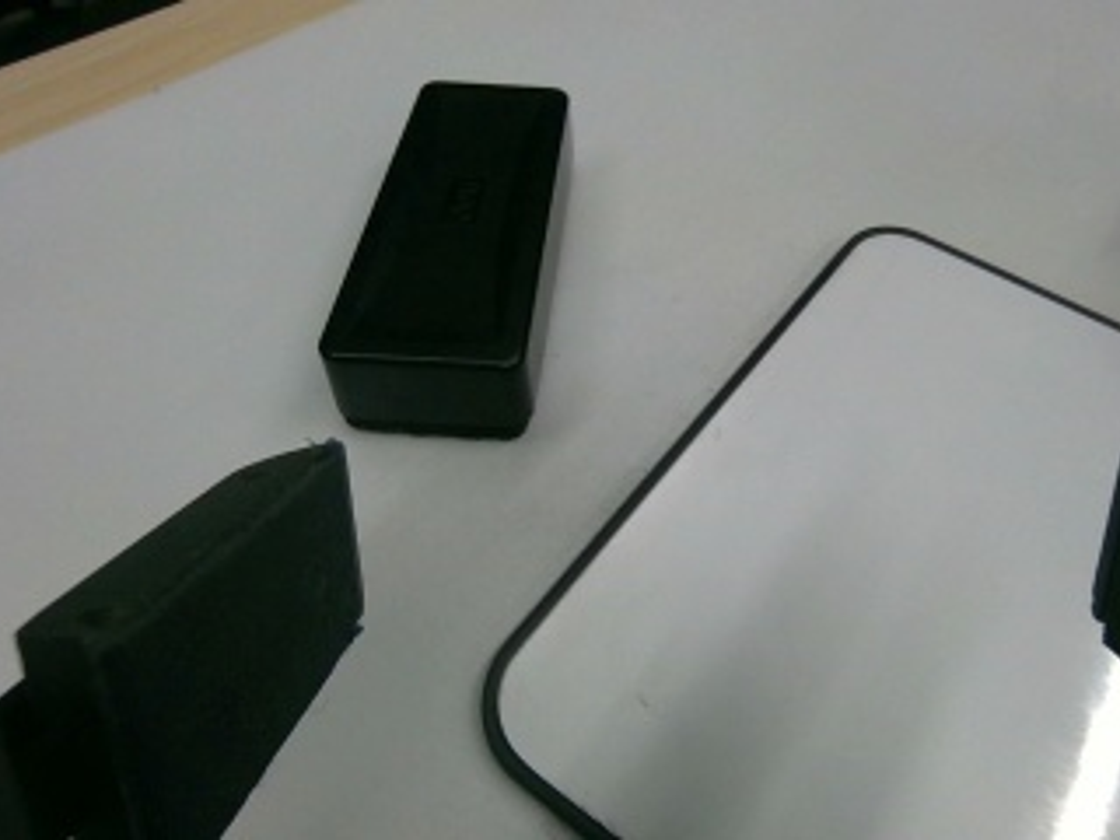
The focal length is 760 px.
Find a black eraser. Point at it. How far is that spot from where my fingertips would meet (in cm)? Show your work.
Where the fingertips would meet: pixel (723, 470), depth ≈ 11.4 cm
Black eraser: pixel (432, 334), depth ≈ 18.3 cm
Forward = object depth - fingertip depth = 18.3 - 11.4 = 6.9 cm
Right of the fingertips ≈ -6.4 cm
Down from the fingertips ≈ -2.8 cm
Straight-line distance = sqrt(forward^2 + right^2 + down^2) = sqrt(6.9^2 + (-6.4)^2 + (-2.8)^2) = 9.8 cm
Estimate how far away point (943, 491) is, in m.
0.19
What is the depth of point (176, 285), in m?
0.23
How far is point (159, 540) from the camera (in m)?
0.07
